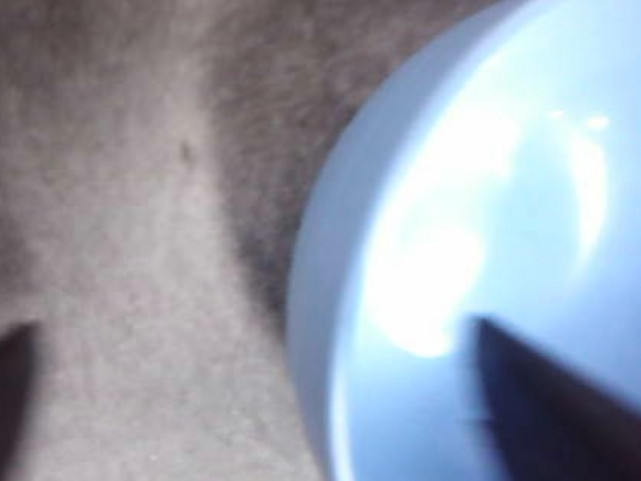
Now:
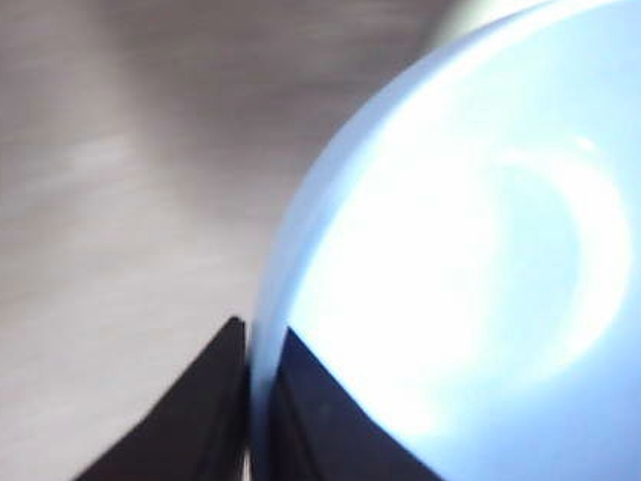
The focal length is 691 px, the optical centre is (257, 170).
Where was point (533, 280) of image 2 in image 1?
out of view
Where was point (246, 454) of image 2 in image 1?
on the gripper
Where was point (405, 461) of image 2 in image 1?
on the gripper
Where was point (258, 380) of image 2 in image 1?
on the gripper
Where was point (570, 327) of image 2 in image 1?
out of view
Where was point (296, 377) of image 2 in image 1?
on the gripper
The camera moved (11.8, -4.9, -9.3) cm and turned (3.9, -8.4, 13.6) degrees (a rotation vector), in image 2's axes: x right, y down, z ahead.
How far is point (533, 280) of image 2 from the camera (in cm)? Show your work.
Same point in image 1: out of view, so can't triangulate
Depth ≈ 18.1 cm
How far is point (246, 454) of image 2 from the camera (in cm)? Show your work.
Same point in image 1: it moves with the camera, so can't triangulate
Depth ≈ 11.0 cm
